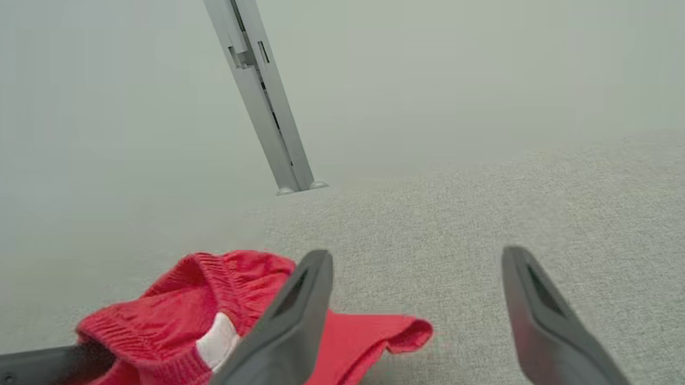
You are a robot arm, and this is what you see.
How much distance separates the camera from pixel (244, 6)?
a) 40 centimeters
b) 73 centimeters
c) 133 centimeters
b

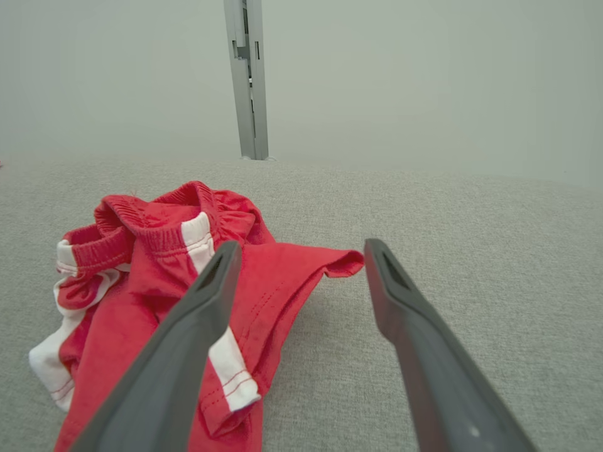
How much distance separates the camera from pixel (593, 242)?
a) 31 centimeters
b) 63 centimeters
a

